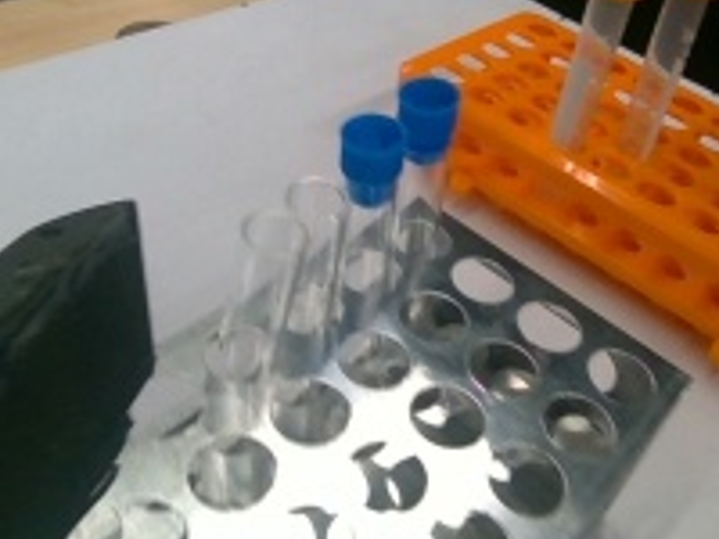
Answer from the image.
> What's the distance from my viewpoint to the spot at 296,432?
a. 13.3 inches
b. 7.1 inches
b
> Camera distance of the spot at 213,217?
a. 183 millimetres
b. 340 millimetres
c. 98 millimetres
b
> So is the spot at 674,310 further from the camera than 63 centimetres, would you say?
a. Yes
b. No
b
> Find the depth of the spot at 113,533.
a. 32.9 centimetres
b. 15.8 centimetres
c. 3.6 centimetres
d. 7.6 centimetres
b
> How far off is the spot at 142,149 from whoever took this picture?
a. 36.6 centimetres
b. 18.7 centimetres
a
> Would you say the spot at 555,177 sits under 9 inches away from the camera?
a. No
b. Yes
a
